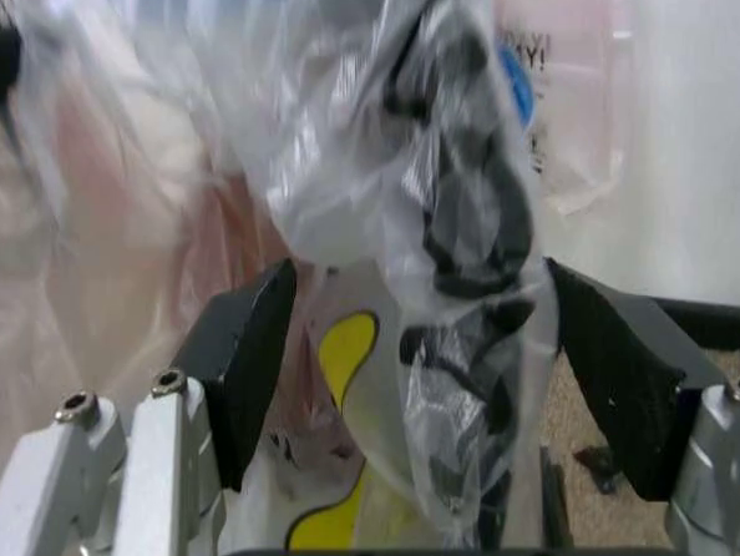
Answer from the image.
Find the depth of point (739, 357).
423 millimetres.
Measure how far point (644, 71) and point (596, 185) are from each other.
103 millimetres.
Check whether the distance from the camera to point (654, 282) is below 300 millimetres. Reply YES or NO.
NO.
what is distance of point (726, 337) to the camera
424 millimetres.
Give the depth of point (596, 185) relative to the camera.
313 millimetres.
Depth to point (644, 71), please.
342 millimetres.
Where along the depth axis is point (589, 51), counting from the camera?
273 millimetres.
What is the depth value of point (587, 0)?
258 millimetres.
